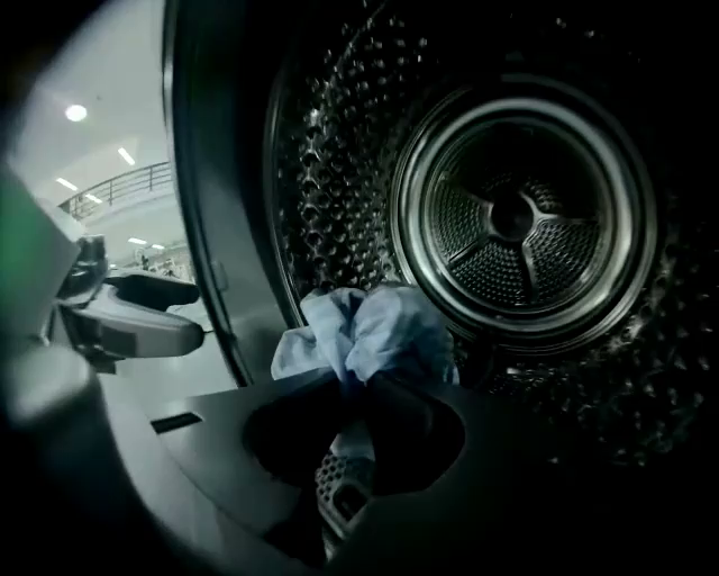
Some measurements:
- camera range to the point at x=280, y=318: 19.3 cm
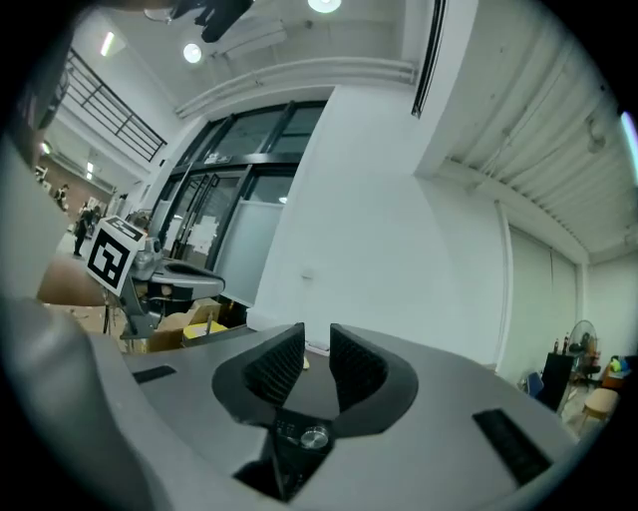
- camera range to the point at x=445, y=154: 90.3 cm
